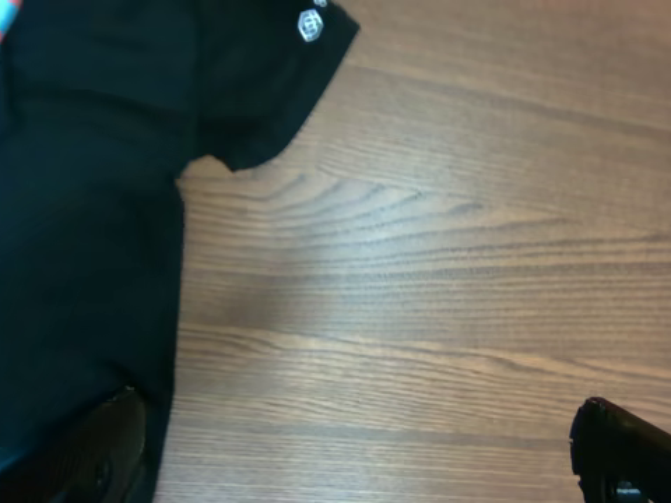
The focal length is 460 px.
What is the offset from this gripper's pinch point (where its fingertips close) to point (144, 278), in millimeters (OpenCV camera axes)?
(-134, -15, 222)

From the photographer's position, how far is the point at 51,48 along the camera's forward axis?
0.289m

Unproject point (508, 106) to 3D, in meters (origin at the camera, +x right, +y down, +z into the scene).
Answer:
(0.144, -0.121, 0.370)

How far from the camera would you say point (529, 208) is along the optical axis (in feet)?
1.229

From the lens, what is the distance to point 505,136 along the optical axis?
370mm

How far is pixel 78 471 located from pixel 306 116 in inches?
11.85

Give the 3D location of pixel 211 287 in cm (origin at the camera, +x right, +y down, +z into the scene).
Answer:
(-9.1, 2.6, 34.2)

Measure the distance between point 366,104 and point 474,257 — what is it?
0.496 feet

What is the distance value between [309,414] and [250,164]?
196 mm

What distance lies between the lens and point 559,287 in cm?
38.0

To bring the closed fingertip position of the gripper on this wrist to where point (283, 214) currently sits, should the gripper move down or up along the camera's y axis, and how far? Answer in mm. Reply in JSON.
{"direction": "up", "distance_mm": 62}

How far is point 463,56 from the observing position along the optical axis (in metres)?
0.364

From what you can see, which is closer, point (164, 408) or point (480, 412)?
point (164, 408)

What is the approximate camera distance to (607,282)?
386 mm

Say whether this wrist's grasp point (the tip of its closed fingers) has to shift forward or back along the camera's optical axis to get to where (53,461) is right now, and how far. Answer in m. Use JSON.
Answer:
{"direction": "back", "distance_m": 0.023}

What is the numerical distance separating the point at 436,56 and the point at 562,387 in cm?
30.0

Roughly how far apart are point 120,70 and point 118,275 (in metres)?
0.135

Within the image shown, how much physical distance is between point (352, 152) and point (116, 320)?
0.207m

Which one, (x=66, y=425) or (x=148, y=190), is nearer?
(x=66, y=425)

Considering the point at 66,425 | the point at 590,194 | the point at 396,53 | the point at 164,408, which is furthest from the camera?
the point at 590,194

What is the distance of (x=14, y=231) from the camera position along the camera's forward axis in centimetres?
29.5

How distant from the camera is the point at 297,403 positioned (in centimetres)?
35.3

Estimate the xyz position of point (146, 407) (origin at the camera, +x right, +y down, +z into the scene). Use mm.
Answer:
(-131, 108, 322)

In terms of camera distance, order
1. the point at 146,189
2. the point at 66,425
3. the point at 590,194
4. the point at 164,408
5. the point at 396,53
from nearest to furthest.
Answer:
the point at 66,425 < the point at 146,189 < the point at 164,408 < the point at 396,53 < the point at 590,194

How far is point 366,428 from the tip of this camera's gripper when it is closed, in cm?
28.7

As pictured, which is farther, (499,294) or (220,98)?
(499,294)

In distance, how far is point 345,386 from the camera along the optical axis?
357 mm
